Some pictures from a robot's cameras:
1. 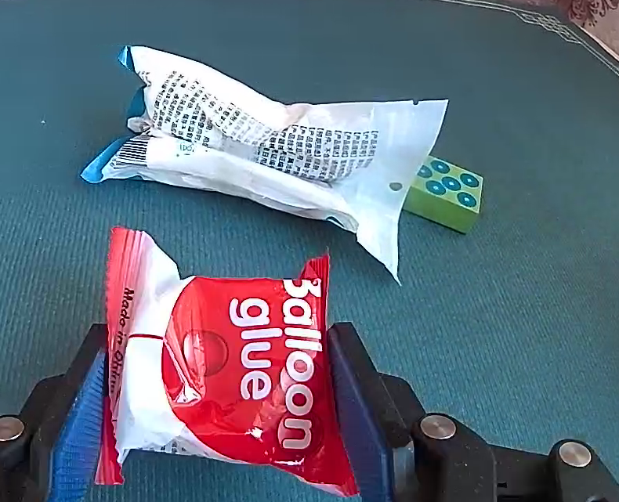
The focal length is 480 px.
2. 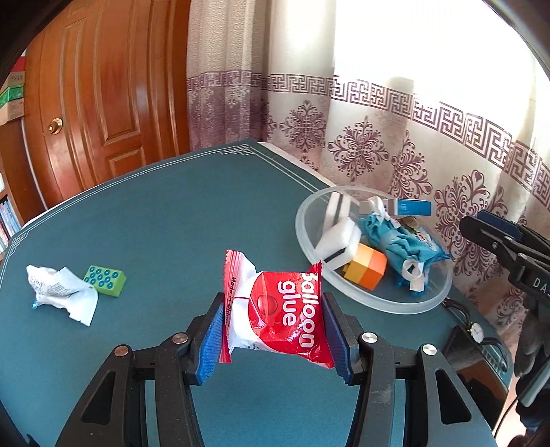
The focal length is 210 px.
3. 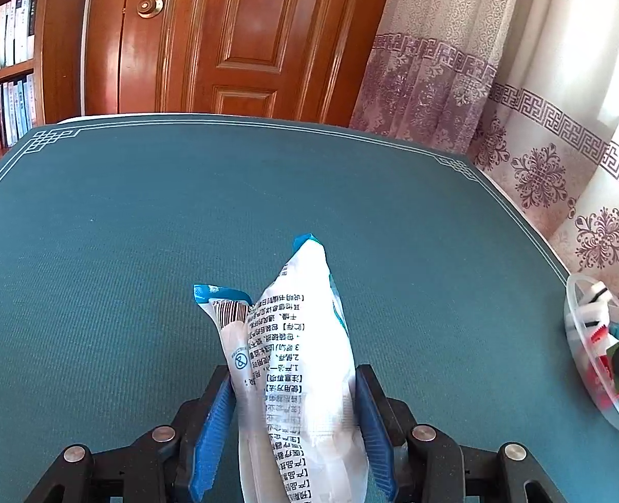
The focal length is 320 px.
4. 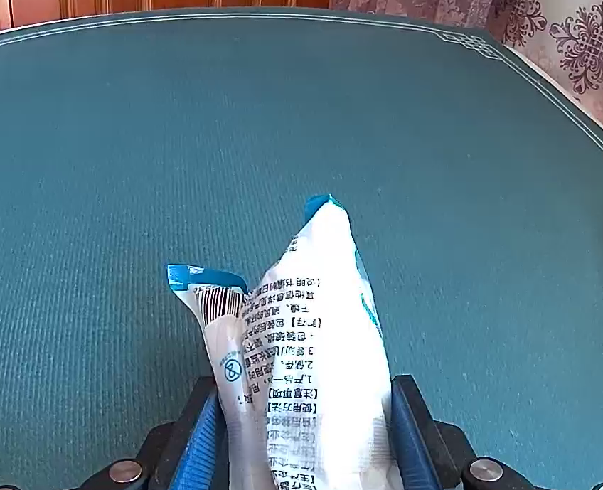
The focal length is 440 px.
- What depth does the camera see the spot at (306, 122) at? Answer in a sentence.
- From where the picture was taken, the spot at (306, 122) is about 27.6 cm away.
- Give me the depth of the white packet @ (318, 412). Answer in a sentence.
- From the lens, the white packet @ (318, 412) is about 9.4 cm away.
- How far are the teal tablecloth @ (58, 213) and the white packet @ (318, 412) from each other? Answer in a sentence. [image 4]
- The white packet @ (318, 412) lies at a distance from the teal tablecloth @ (58, 213) of about 16.8 cm.
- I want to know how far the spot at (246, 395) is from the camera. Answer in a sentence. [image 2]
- Seen from the camera, the spot at (246, 395) lies at a depth of 14.1 cm.
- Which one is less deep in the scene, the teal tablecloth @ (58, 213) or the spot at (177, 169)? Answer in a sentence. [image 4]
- Of the spot at (177, 169) and the teal tablecloth @ (58, 213), the one nearer the lens is the teal tablecloth @ (58, 213).
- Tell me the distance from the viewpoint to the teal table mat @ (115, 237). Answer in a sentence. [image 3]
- The distance from the camera to the teal table mat @ (115, 237) comes out to 20.5 cm.
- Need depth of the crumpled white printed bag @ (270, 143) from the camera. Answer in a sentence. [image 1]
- From where the picture was taken, the crumpled white printed bag @ (270, 143) is about 17.2 cm away.
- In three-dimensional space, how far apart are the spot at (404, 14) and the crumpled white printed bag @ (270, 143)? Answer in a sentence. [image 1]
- Between the spot at (404, 14) and the crumpled white printed bag @ (270, 143), the distance is 30.4 cm.
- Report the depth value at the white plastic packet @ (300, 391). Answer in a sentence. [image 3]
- The camera is separated from the white plastic packet @ (300, 391) by 9.1 cm.
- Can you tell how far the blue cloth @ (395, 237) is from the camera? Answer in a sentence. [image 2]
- The range from the camera to the blue cloth @ (395, 237) is 21.9 cm.
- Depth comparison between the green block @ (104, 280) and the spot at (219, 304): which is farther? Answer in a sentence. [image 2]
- Of the green block @ (104, 280) and the spot at (219, 304), the more distant from the viewpoint is the green block @ (104, 280).
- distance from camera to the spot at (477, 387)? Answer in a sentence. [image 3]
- The distance from the camera to the spot at (477, 387) is 18.1 cm.
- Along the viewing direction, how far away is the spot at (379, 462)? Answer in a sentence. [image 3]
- The picture puts the spot at (379, 462) at a depth of 7.2 cm.
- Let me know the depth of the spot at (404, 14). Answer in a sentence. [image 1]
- The distance from the camera to the spot at (404, 14) comes out to 39.8 cm.
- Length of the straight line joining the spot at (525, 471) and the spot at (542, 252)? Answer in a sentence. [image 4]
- The straight-line distance between the spot at (525, 471) and the spot at (542, 252) is 13.3 cm.
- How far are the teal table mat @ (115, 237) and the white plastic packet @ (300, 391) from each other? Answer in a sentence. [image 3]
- Between the teal table mat @ (115, 237) and the white plastic packet @ (300, 391), the distance is 19.0 cm.
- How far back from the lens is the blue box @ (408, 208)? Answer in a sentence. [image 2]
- The blue box @ (408, 208) appears at a camera distance of 21.8 cm.
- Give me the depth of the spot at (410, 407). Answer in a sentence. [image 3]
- Looking through the camera, the spot at (410, 407) is about 16.2 cm away.
